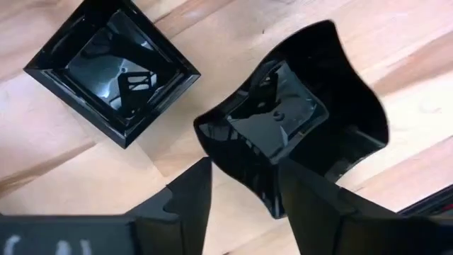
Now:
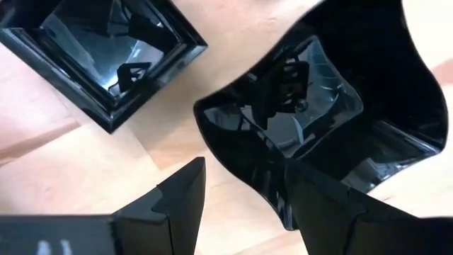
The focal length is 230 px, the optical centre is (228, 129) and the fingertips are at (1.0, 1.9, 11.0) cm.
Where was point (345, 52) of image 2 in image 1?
[307, 73]
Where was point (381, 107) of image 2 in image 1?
[341, 113]
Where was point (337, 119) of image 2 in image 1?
[309, 124]
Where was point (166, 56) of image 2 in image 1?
[167, 83]
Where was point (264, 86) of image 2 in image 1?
[248, 102]
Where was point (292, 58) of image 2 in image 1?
[268, 80]
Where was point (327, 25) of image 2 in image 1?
[291, 53]
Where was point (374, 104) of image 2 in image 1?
[337, 111]
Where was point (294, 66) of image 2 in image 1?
[270, 85]
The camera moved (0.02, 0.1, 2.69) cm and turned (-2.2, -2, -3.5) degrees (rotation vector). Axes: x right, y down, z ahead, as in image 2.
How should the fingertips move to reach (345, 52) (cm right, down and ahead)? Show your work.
Match in image 1: (307, 73)
Lens distortion: small, but there's too little parallax to triangulate reliably
Depth by eye ≈ 10.4 cm
Right of the camera = (x - centre x) * depth / focal length = (345 - 228) * 10.4 / 230 = 5.3 cm
Down from the camera = (y - centre y) * depth / focal length = (52 - 129) * 10.4 / 230 = -3.5 cm
From the fingertips = (right, down, depth) - fingertips = (5.3, -3.5, 10.4) - (1.0, 1.9, 11.0) = (4.3, -5.4, -0.6) cm
Between the fingers? no
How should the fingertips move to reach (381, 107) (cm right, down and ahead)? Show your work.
Match in image 1: (341, 113)
Lens distortion: small
Without the rotation = (341, 113) rotated by (2.2, 2, 3.5) degrees = (353, 111)
Disparity in x = 353 - 381 = -28 px
Pixels from centre = 353 - 228 = 125 px
Depth = (focal length * move right - pixels from centre * move ahead) / disparity = (230 * 0.02 - 125 * 2.69) / (-28) = (4.6 - 336.25) / (-28) = -331.65 / (-28) = 11.8 cm
Right of the camera = (x - centre x) * depth / focal length = (381 - 228) * 11.8 / 230 = 7.8 cm
Down from the camera = (y - centre y) * depth / focal length = (107 - 129) * 11.8 / 230 = -1.1 cm
From the fingertips = (right, down, depth) - fingertips = (7.8, -1.1, 11.8) - (1.0, 1.9, 11.0) = (6.8, -3.0, 0.8) cm
Between the fingers? no
